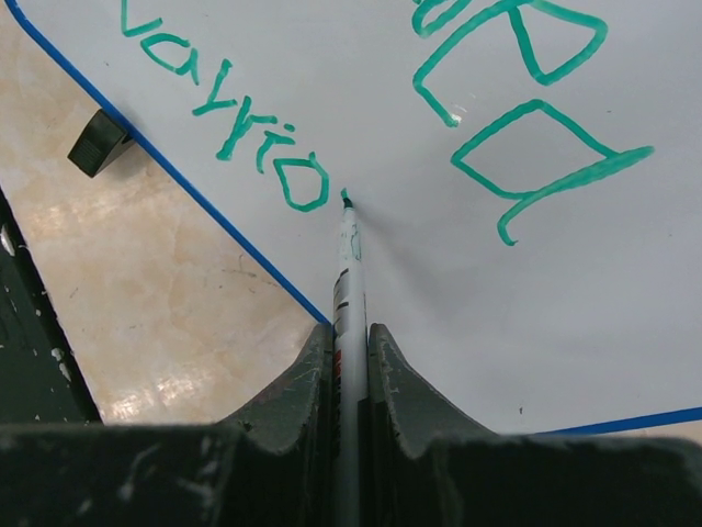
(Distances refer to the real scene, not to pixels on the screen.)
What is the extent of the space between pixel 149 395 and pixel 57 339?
52 millimetres

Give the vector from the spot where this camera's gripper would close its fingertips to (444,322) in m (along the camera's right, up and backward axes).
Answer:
(0.039, -0.004, -0.053)

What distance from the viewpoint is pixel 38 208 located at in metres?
0.230

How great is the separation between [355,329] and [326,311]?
0.107 meters

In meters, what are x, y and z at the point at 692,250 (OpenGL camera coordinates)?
(0.103, 0.004, -0.137)

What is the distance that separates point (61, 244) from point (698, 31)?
0.846 ft

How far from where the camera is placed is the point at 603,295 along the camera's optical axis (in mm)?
161

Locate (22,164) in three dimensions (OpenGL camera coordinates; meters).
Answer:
(-0.154, 0.047, -0.226)

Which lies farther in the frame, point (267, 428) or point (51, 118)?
point (51, 118)

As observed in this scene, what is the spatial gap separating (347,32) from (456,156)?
5.1cm

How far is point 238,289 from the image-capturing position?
25.0 cm

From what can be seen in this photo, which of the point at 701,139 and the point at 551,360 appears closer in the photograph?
the point at 701,139

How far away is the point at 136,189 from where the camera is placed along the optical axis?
236mm

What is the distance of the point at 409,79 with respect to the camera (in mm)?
145

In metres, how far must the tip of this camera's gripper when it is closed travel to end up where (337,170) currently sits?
0.064

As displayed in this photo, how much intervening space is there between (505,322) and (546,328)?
0.016 meters

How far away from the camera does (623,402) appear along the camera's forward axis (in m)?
0.187

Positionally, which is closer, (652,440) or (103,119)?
(652,440)

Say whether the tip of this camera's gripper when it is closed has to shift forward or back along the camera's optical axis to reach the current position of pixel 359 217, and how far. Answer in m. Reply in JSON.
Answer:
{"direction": "forward", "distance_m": 0.040}

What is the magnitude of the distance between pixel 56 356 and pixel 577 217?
24.3 centimetres

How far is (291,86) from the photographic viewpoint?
16.5 centimetres

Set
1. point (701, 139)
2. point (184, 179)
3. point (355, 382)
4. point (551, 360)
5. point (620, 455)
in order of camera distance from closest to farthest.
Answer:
point (620, 455) → point (355, 382) → point (701, 139) → point (551, 360) → point (184, 179)

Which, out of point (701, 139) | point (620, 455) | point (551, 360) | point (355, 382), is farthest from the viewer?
point (551, 360)

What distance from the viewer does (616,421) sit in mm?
195

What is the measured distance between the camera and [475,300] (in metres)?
0.187

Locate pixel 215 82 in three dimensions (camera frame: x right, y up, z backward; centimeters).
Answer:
(-5.0, 6.7, -17.9)

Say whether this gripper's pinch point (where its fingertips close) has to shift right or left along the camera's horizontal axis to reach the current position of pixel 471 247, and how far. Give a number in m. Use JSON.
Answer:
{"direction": "right", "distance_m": 0.043}
